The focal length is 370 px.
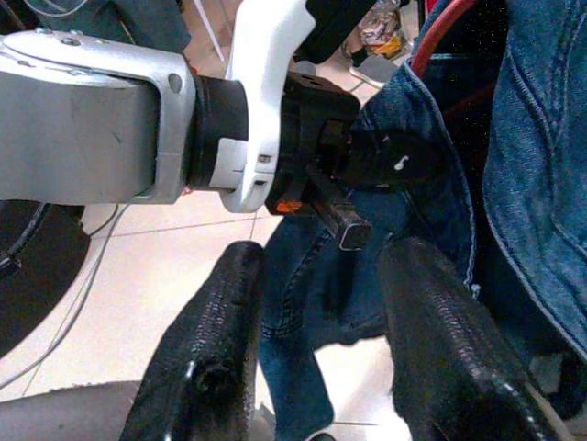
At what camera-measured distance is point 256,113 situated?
0.476 feet

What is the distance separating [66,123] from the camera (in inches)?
4.29

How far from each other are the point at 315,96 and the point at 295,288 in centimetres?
15.6

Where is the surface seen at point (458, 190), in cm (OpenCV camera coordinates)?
(9.3, -1.3, 21.0)

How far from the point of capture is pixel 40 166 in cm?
11.4

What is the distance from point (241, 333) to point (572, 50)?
0.160 meters

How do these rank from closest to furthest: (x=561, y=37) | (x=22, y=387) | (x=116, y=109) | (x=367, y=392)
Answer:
(x=116, y=109)
(x=561, y=37)
(x=367, y=392)
(x=22, y=387)

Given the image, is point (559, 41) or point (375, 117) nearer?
point (559, 41)

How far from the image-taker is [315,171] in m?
0.167

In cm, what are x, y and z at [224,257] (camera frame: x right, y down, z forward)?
(-1.7, 1.1, 9.2)

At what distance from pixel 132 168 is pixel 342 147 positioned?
0.304 feet

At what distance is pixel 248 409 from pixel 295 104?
120 millimetres

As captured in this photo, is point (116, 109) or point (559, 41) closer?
point (116, 109)

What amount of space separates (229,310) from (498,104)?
6.27 inches

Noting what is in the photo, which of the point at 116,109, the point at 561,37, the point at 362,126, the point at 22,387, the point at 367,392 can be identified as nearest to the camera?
the point at 116,109

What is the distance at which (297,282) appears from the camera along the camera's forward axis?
0.270 m

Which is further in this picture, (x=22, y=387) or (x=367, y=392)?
(x=22, y=387)

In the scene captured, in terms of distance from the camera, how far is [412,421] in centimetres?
7.6

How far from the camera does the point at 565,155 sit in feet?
0.507

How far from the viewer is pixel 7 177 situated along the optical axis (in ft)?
0.374

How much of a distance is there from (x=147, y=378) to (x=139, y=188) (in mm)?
88

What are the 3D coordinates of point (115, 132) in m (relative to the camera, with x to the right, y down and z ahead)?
(-0.057, -0.026, 0.118)

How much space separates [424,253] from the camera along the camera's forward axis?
0.277 feet
